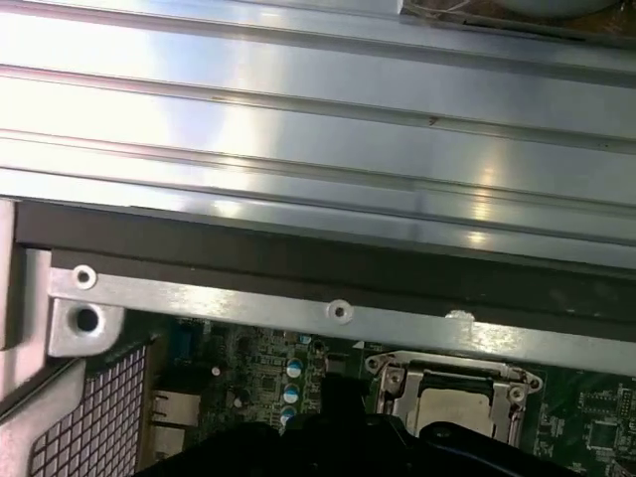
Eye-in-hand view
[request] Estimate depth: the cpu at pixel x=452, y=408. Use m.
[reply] The camera is 0.222 meters from the cpu at pixel x=452, y=408.
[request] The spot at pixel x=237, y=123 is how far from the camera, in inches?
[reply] The depth is 9.5 inches.
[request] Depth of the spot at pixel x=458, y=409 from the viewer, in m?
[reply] It's 0.222 meters away.
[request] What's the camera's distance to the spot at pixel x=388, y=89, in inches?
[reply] 9.4 inches, roughly.
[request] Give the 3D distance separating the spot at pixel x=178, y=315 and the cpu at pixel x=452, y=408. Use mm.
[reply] It's about 195 millimeters.
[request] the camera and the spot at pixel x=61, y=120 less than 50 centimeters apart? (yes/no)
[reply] Yes.
